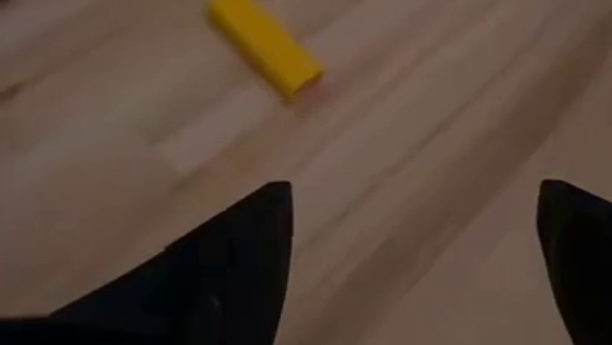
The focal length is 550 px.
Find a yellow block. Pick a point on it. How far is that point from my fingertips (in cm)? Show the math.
Where the fingertips would meet: pixel (416, 208), depth ≈ 11.0 cm
Yellow block: pixel (284, 62), depth ≈ 30.9 cm
Forward = object depth - fingertip depth = 30.9 - 11.0 = 19.9 cm
Right of the fingertips ≈ -5.5 cm
Down from the fingertips ≈ -4.7 cm
Straight-line distance = √(forward² + right² + down²) = √(19.9² + (-5.5)² + (-4.7)²) = 21.2 cm
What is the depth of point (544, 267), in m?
0.30
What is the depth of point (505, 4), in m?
0.39
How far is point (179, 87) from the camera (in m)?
0.30
